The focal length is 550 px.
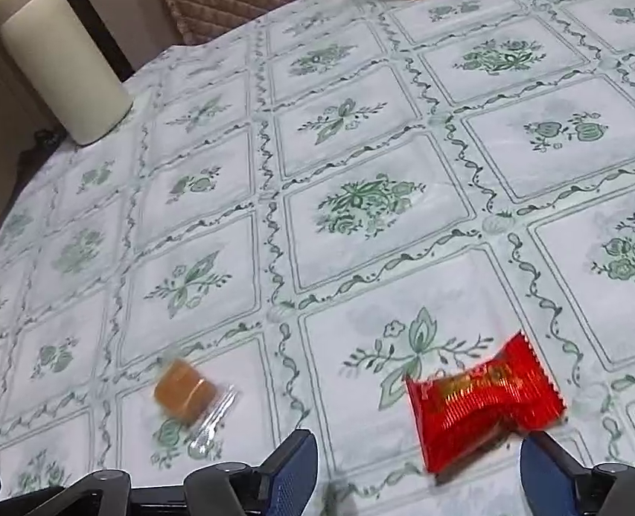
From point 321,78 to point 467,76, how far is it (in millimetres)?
108

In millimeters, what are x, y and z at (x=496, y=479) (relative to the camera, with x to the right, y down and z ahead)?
(54, 69, 156)

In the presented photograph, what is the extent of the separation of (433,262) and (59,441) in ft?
0.673

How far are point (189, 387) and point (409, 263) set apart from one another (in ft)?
0.340

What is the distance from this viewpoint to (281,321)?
0.238 meters

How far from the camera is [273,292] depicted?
250 mm

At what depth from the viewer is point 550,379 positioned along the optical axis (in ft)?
0.554

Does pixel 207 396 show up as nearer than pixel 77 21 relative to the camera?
Yes

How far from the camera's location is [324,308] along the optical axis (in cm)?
23.2

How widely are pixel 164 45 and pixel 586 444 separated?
138.3 centimetres

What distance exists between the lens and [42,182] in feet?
1.588

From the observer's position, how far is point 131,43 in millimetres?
1287

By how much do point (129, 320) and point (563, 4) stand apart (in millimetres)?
332

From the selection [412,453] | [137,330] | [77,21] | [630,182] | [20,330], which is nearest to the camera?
[412,453]

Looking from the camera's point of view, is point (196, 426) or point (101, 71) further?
point (101, 71)

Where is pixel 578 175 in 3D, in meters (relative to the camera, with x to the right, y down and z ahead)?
(0.110, -0.038, 0.220)

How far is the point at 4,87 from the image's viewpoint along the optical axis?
101.81 inches

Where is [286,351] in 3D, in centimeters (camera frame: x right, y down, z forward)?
(-1.3, 3.8, 22.5)

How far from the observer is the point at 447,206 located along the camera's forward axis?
240 mm

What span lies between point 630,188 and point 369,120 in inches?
6.03

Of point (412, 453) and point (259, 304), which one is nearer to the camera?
point (412, 453)

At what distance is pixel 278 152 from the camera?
0.330 metres

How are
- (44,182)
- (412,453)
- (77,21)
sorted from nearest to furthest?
1. (412,453)
2. (77,21)
3. (44,182)
